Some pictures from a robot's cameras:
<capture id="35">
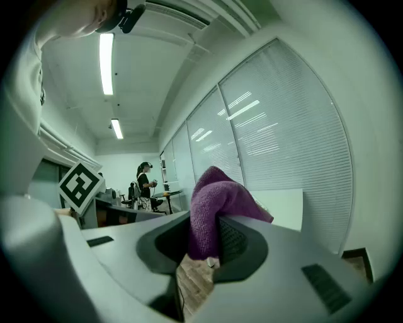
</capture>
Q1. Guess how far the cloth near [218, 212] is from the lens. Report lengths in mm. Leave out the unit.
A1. 88

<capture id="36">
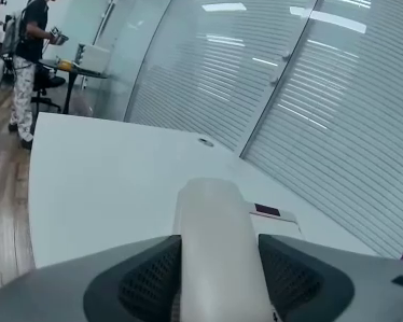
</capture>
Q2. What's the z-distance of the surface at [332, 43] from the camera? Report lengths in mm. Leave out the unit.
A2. 386

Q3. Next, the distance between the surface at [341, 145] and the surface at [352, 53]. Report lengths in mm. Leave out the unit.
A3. 332

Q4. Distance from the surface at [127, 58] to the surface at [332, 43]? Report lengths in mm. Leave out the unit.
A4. 1647

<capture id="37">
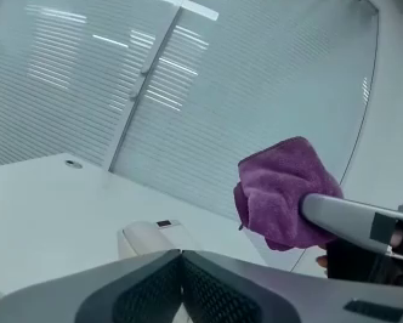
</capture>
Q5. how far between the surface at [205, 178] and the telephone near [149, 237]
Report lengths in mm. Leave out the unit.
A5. 534

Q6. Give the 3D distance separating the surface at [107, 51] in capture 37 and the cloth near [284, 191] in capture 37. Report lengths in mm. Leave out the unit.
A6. 807

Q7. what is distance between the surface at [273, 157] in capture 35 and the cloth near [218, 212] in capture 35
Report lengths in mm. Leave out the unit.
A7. 974

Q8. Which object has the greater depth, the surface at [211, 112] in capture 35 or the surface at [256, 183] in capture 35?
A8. surface at [211, 112] in capture 35

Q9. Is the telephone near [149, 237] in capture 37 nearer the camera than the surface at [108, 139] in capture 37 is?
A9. Yes.

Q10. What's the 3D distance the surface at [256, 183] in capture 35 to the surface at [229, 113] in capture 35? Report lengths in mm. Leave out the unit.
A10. 943

